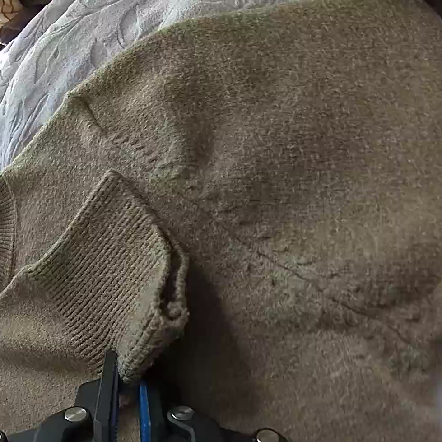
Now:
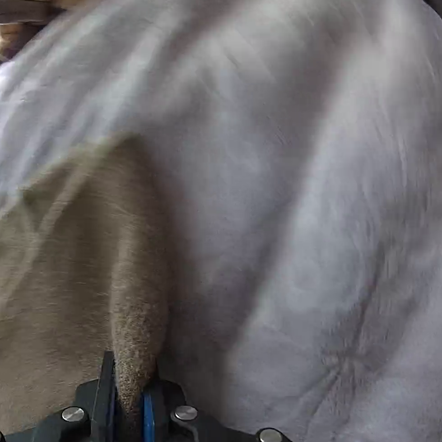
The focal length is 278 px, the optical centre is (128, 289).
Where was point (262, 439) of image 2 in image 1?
on the gripper
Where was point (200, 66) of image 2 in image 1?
out of view
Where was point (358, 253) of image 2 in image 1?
out of view
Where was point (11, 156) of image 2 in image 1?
[43, 83]
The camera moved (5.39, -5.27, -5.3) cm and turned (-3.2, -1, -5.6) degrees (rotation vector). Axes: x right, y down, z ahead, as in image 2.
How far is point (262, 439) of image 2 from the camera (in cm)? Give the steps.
Same point in image 1: it moves with the camera, so can't triangulate
Estimated depth ~ 6.2 cm
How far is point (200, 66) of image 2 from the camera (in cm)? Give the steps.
Same point in image 1: out of view, so can't triangulate
Estimated depth ~ 9.3 cm
